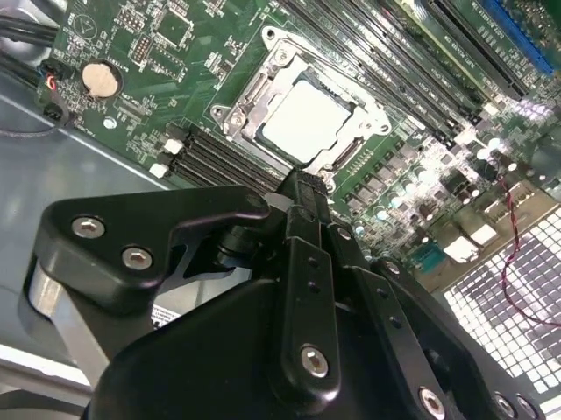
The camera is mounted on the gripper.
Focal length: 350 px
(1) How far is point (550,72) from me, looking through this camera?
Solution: 210 millimeters
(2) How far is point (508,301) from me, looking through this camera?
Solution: 223 millimeters
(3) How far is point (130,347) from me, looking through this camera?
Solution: 60 millimeters
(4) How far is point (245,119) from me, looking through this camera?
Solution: 222 millimeters
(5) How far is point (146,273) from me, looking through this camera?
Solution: 70 millimeters
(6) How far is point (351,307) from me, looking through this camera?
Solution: 96 millimeters
